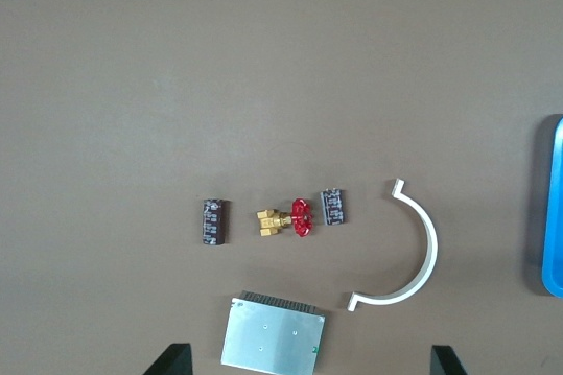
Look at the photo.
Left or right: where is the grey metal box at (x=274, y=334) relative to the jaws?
Left.

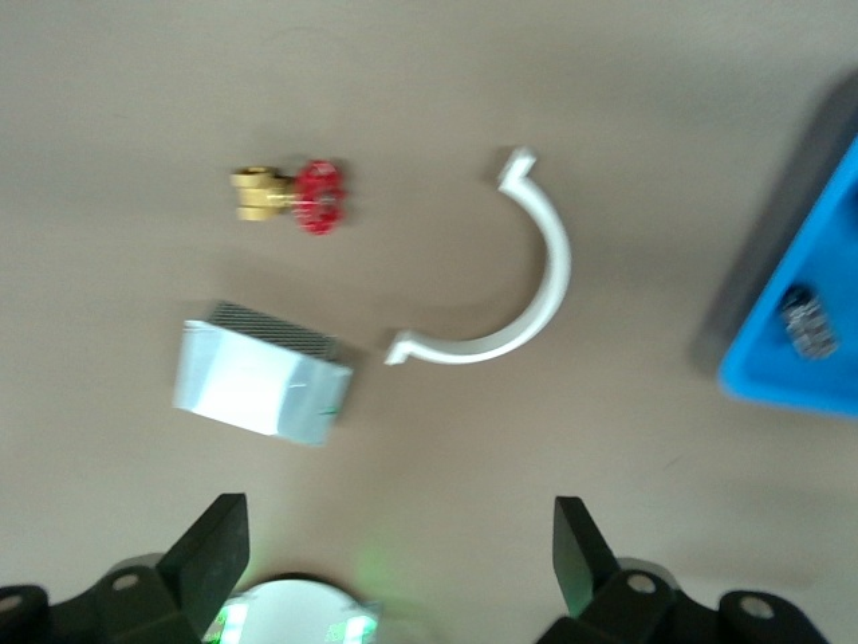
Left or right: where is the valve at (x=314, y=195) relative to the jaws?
Left.

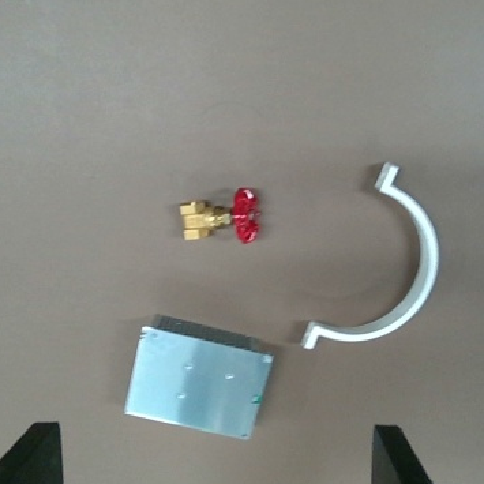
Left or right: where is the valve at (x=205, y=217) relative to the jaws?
Left.

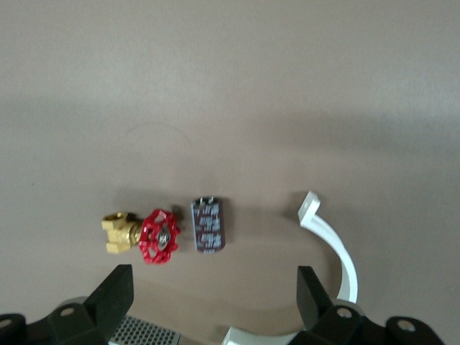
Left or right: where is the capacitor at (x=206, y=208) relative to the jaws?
Left.

